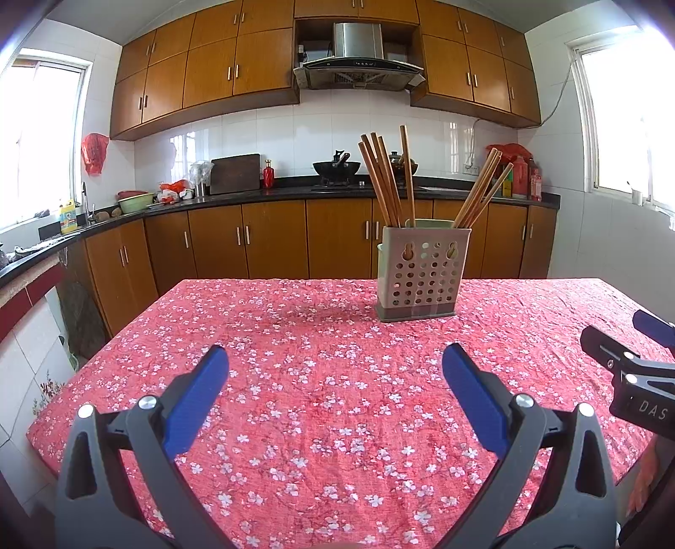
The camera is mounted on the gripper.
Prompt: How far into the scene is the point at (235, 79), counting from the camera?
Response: 129.2 cm.

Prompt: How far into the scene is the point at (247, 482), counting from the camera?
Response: 14.7 cm.

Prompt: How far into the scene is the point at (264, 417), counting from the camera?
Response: 21.5 cm.

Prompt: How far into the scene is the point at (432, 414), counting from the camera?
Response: 21.5 cm.

